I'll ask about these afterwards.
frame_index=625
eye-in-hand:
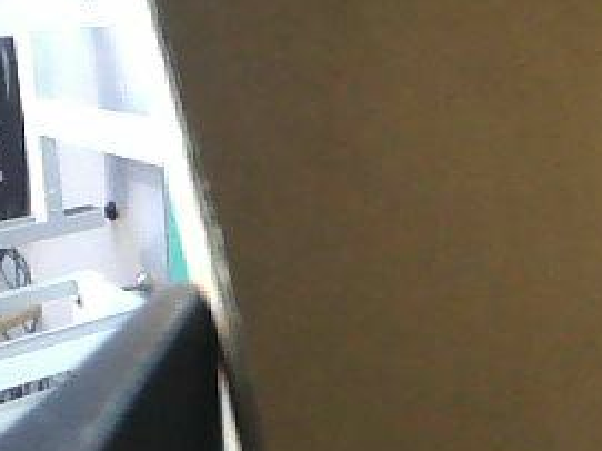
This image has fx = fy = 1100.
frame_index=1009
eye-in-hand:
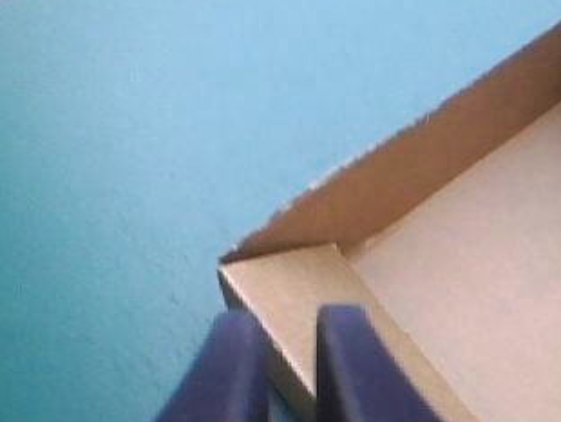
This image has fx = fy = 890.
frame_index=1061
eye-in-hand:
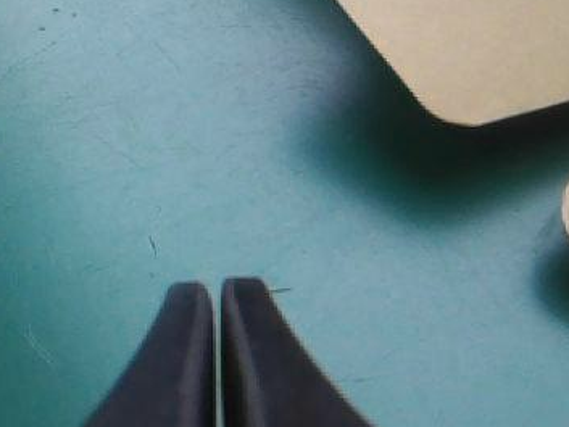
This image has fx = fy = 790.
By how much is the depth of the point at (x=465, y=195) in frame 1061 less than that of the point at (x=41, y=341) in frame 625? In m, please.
1.61 meters
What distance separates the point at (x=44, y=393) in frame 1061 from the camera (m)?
0.27 meters
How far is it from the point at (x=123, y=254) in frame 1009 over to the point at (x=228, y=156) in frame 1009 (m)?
0.09 meters
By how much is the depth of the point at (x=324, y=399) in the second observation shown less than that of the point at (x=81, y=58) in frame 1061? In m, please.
0.26 meters
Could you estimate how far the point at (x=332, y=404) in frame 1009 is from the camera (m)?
0.10 meters
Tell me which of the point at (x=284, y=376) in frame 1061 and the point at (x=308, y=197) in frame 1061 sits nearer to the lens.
the point at (x=284, y=376) in frame 1061
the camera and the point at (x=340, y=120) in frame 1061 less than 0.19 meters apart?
no
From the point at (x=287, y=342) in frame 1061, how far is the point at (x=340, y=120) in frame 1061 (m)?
0.24 meters
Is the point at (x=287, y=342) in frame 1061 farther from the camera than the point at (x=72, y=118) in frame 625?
no
